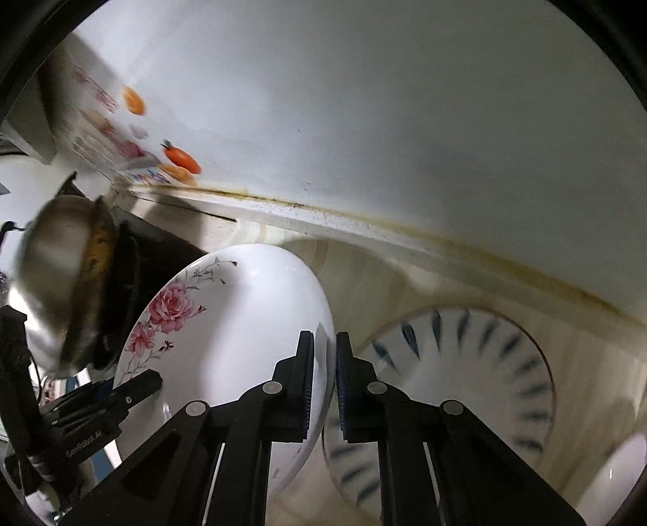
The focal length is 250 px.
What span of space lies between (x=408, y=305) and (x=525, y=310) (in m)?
0.111

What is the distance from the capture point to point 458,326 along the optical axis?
183 millimetres

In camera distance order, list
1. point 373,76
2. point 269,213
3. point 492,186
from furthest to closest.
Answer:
point 269,213 > point 492,186 > point 373,76

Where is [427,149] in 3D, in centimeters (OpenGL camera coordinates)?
(5.2, 6.1, -10.4)

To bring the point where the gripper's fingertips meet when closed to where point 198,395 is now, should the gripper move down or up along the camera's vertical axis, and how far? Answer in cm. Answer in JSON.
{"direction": "down", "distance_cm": 6.3}

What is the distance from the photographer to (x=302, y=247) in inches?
10.41

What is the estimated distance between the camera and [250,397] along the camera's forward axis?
2.60 inches

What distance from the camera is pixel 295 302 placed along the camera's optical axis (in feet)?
0.492

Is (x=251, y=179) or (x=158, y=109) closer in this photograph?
(x=158, y=109)

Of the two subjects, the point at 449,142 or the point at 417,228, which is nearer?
the point at 449,142

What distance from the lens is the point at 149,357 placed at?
6.68 inches

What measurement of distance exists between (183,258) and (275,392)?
34.0 cm

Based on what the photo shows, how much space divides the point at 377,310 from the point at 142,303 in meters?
0.332

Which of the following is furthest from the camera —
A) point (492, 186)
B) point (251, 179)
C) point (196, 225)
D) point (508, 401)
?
point (196, 225)

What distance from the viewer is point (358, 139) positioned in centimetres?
12.1

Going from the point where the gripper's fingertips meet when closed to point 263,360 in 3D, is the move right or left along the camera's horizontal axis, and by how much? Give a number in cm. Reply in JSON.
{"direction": "left", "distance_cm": 4.1}

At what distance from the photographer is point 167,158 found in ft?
0.809

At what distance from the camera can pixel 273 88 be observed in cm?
10.4

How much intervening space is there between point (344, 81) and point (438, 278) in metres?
0.172

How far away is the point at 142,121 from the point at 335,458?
1.220 ft

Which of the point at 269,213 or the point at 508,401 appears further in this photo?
the point at 269,213

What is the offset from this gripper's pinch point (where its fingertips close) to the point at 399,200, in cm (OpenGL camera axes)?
(5.1, 8.6, -2.9)

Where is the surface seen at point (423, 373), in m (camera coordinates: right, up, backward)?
(0.083, -0.082, -0.181)

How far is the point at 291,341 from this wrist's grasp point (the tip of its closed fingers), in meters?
0.032

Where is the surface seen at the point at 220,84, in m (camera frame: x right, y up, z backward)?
(-0.061, 0.114, -0.109)

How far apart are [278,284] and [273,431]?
10.9 centimetres

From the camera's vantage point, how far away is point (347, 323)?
22.0 centimetres
